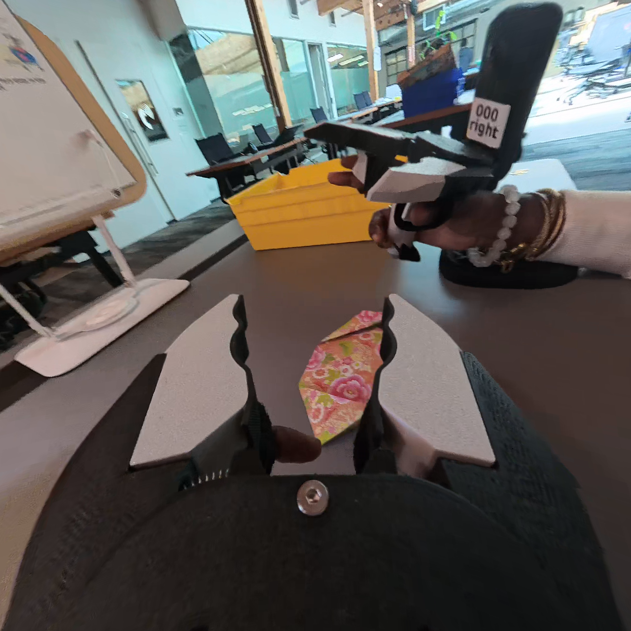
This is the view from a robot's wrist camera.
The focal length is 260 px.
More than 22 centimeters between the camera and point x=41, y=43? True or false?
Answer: True.
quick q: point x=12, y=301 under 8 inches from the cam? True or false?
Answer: False.
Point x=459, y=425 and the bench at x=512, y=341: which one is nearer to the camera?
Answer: Point x=459, y=425.
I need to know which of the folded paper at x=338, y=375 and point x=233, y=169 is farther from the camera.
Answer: Point x=233, y=169.
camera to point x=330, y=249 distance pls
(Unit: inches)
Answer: 17.6 inches.
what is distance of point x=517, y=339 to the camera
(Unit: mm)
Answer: 213 millimeters.
